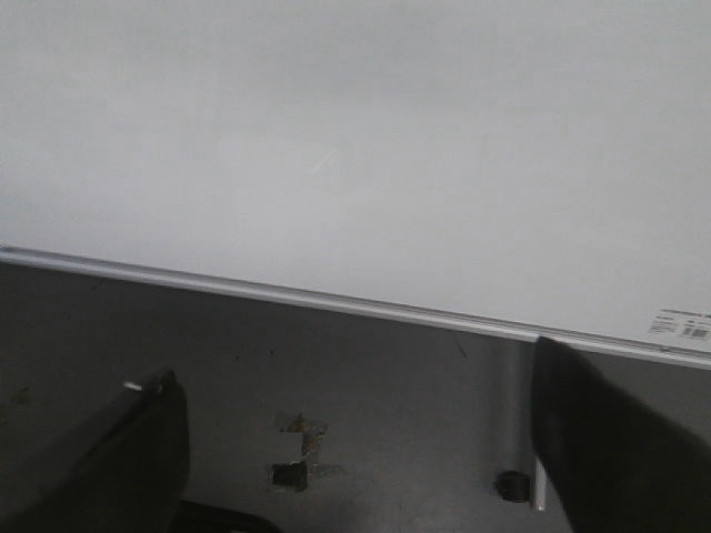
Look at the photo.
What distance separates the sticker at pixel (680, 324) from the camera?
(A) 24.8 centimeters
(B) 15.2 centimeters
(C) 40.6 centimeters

C

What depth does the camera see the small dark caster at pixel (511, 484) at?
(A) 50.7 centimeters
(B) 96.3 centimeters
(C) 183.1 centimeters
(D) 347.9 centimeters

B

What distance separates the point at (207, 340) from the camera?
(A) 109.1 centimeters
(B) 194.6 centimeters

A

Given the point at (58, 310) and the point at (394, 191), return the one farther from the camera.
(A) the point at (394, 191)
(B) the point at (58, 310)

B

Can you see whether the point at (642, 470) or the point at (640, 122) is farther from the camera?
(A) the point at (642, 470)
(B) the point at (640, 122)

B

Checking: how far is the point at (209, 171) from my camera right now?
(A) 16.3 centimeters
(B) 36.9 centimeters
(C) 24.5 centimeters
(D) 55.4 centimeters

B

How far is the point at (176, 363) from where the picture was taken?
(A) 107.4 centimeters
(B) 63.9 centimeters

A

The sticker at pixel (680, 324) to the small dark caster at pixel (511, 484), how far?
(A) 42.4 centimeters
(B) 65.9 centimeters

B

